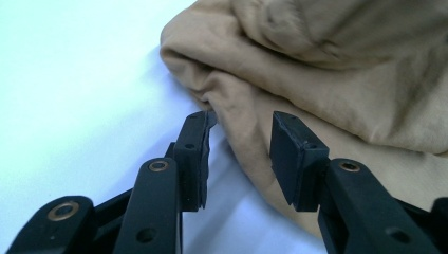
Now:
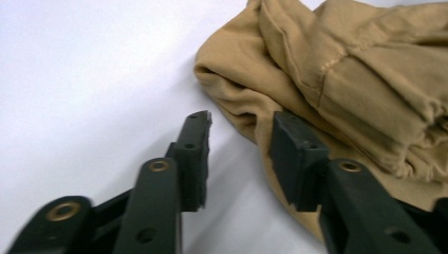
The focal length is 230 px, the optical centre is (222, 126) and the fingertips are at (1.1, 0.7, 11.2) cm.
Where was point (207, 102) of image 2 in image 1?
[181, 92]
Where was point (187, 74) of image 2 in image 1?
[156, 62]
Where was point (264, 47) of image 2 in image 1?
[239, 26]
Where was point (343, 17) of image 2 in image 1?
out of view
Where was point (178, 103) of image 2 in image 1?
[150, 95]
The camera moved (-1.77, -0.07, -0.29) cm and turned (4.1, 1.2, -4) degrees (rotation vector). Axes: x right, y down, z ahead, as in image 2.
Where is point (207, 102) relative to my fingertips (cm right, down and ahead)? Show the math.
In image 1: (181, 92)
Lens distortion: small
With the camera's turn undone = (181, 92) rotated by (-4.1, -1.2, 4) degrees = (178, 106)
Shift in x = 178 - 207 = -29 px
Pixels from centre = 178 - 222 = -44 px
Depth = (focal length × move right - pixels from centre × move ahead) / shift = (230 × (-1.77) - (-44) × (-0.29)) / (-29) = (-407.1 - 12.76) / (-29) = -419.86 / (-29) = 14.5 cm
Right of the camera = (x - centre x) × depth / focal length = (207 - 222) × 14.5 / 230 = -0.9 cm
Down from the camera = (y - centre y) × depth / focal length = (102 - 126) × 14.5 / 230 = -1.5 cm
From the fingertips = (right, down, depth) - fingertips = (-0.9, -1.5, 14.5) - (1.1, 0.7, 11.2) = (-2.0, -2.2, 3.3) cm
Would the fingertips close on that exact spot? no
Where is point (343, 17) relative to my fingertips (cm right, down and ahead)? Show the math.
In image 1: out of view, so can't triangulate
Depth ≈ 10.8 cm
Right of the camera = (x - centre x) × depth / focal length = (343 - 222) × 10.8 / 230 = 5.7 cm
Down from the camera = (y - centre y) × depth / focal length = (17 - 126) × 10.8 / 230 = -5.1 cm
From the fingertips = (right, down, depth) - fingertips = (5.7, -5.1, 10.8) - (1.1, 0.7, 11.2) = (4.6, -5.8, -0.4) cm
Would the fingertips close on that exact spot? no
